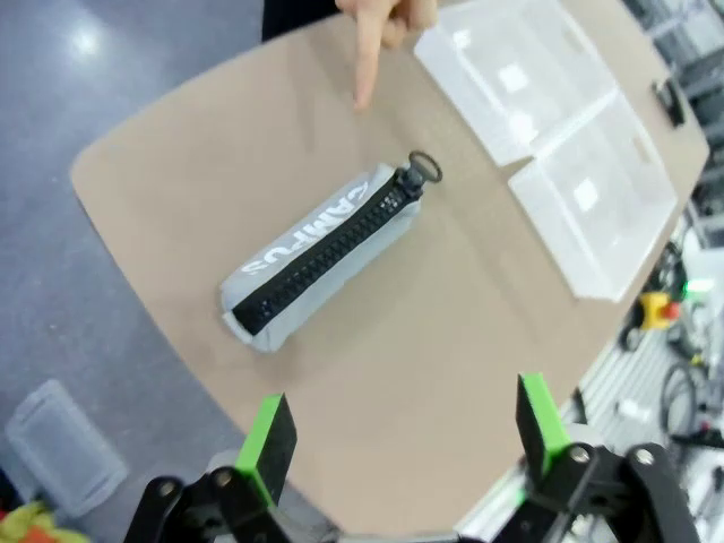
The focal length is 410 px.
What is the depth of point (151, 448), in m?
1.118
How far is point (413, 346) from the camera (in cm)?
43.8
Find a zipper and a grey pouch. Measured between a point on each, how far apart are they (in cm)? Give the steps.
Zipper: at (255, 311), depth ≈ 30.7 cm
Grey pouch: at (295, 274), depth ≈ 31.1 cm
Gap across the image ≈ 4.3 cm
Depth gap = 31.1 - 30.7 = 0.4 cm
Straight-line distance = √(gap across the image² + depth gap²) = √(4.3² + 0.4²) = 4.3 cm
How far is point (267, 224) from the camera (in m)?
0.399
